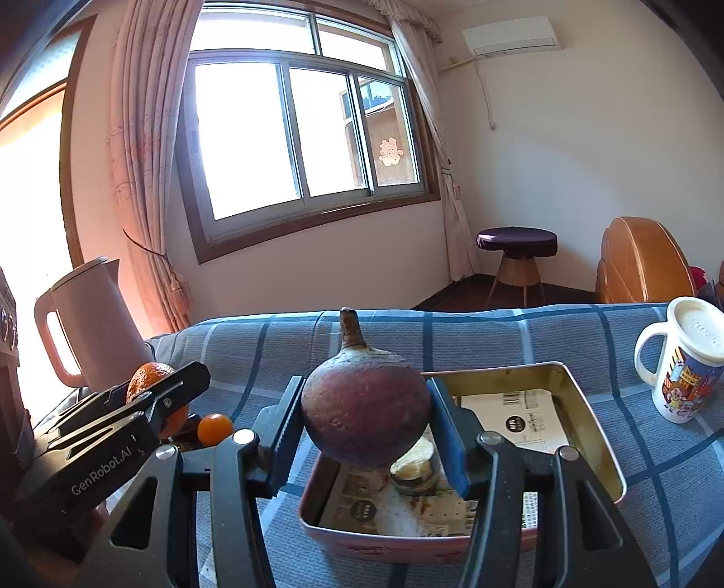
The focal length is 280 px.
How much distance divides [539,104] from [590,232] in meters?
1.095

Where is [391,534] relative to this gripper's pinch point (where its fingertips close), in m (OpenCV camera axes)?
(0.017, 0.113, 0.013)

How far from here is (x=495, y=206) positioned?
207.0 centimetres

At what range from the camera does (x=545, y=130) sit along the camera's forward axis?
1.466 metres

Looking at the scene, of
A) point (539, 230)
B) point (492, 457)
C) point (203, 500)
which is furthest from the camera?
point (539, 230)

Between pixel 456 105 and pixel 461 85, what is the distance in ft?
0.708

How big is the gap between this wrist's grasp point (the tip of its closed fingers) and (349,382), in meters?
0.044

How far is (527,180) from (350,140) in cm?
142.2

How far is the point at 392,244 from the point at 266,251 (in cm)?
87.9

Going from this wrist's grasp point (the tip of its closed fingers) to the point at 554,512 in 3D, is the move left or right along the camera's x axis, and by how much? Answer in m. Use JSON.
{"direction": "right", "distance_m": 0.047}

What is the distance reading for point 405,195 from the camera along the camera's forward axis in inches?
72.89

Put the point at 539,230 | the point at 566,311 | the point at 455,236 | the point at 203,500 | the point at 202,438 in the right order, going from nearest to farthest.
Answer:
1. the point at 203,500
2. the point at 202,438
3. the point at 566,311
4. the point at 539,230
5. the point at 455,236

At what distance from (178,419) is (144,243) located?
966 mm

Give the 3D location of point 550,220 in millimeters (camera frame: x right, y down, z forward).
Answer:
(1498, -734, 1787)

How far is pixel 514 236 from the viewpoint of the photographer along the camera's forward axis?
1.642 meters

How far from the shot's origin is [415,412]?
8.6cm

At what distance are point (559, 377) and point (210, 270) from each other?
3.899 ft

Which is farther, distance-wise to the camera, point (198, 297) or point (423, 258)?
point (423, 258)

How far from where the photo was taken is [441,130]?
180.2 cm

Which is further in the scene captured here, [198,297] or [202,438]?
[198,297]

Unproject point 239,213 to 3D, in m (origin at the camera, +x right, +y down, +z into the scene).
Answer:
(-0.571, -0.447, 1.122)

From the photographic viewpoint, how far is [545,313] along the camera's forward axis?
25.6 cm

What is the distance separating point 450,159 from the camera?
204.1 cm

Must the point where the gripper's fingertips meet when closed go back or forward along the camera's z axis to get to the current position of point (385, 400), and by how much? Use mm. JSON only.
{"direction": "back", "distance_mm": 45}

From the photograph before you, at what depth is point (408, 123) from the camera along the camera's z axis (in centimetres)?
179.6

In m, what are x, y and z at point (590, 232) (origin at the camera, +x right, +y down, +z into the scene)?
(1.763, -0.620, 1.571)

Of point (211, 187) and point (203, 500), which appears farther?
point (211, 187)
